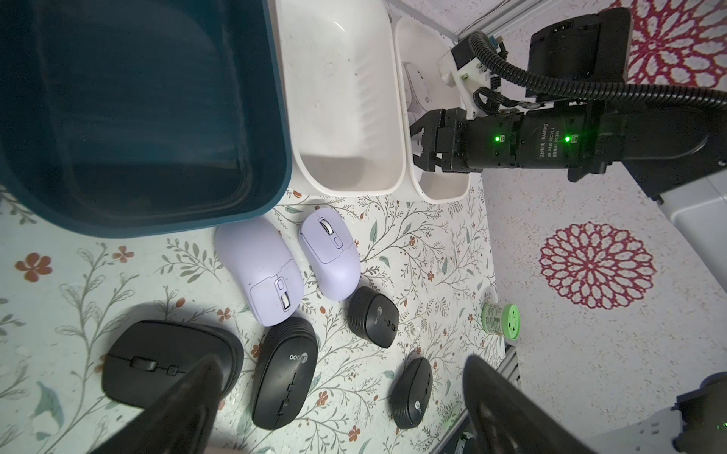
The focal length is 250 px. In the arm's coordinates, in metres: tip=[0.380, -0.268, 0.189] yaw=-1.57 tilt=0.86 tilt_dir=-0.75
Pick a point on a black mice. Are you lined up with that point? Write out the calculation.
Black mice: at (372, 309)
Going straight down, the gripper lands at: (222, 300)
Gap right in the image ≈ 0.168 m
Gap up in the image ≈ -0.023 m
Image right, in the arm's axes = (cos(yaw), sin(yaw)) = (cos(-1.57), sin(-1.57)) = (0.001, -1.000)
Image up, in the arm's axes = (-sin(yaw), cos(yaw)) = (1.000, 0.001)
Move = gap right × image right + gap up × image up = 0.168 × (0.001, -1.000) + (-0.023) × (1.000, 0.001) = (-0.023, -0.168) m
New position = tip + move = (0.380, -0.268) + (-0.023, -0.168) = (0.357, -0.436) m
Length of the move = √((-0.023)² + (-0.168)²) = 0.170 m
Lined up (within 0.02 m)? 0.170 ≥ 0.02, so no
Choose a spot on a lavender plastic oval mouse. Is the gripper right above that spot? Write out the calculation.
Lavender plastic oval mouse: at (326, 240)
Going straight down, the gripper lands at: (222, 300)
Gap right in the image ≈ 0.098 m
Gap up in the image ≈ 0.057 m
Image right, in the arm's axes = (cos(yaw), sin(yaw)) = (cos(-1.57), sin(-1.57)) = (0.001, -1.000)
Image up, in the arm's axes = (-sin(yaw), cos(yaw)) = (1.000, 0.001)
Move = gap right × image right + gap up × image up = 0.098 × (0.001, -1.000) + 0.057 × (1.000, 0.001) = (0.057, -0.098) m
New position = tip + move = (0.380, -0.268) + (0.057, -0.098) = (0.437, -0.366) m
Length of the move = √(0.057² + (-0.098)²) = 0.113 m
Lined up (within 0.02 m)? 0.113 ≥ 0.02, so no
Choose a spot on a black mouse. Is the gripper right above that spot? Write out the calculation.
Black mouse: at (289, 355)
Going straight down, the gripper lands at: (222, 300)
Gap right in the image ≈ 0.055 m
Gap up in the image ≈ -0.050 m
Image right, in the arm's axes = (cos(yaw), sin(yaw)) = (cos(-1.57), sin(-1.57)) = (0.001, -1.000)
Image up, in the arm's axes = (-sin(yaw), cos(yaw)) = (1.000, 0.001)
Move = gap right × image right + gap up × image up = 0.055 × (0.001, -1.000) + (-0.050) × (1.000, 0.001) = (-0.050, -0.055) m
New position = tip + move = (0.380, -0.268) + (-0.050, -0.055) = (0.330, -0.323) m
Length of the move = √((-0.050)² + (-0.055)²) = 0.074 m
Lined up (within 0.02 m)? 0.074 ≥ 0.02, so no
